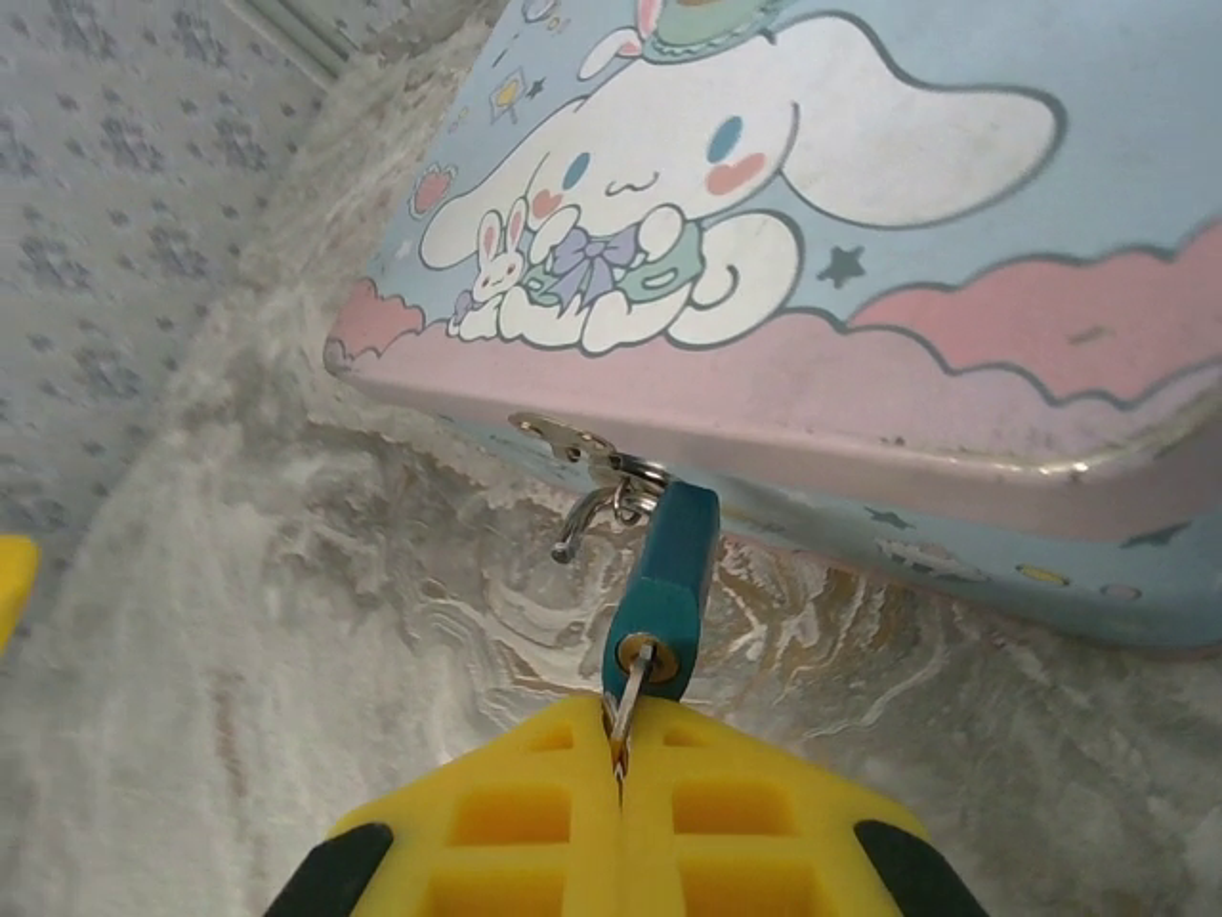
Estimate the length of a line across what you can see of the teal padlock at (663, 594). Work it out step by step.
Physical size ≈ 1.0 cm
Endpoints: (626, 585), (704, 604)
Apparent size = √((704 - 626)² + (604 - 585)²) = 80 px
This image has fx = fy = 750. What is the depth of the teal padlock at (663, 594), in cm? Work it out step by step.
Distance = focal length × physical size / apparent size = 750 × 1.0 / 80 = 9.4 cm
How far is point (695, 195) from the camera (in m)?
0.107
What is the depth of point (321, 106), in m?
0.709
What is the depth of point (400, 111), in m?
0.488
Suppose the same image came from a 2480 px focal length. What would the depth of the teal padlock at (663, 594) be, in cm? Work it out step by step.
Distance = focal length × physical size / apparent size = 2480 × 1.0 / 80 = 31.0 cm
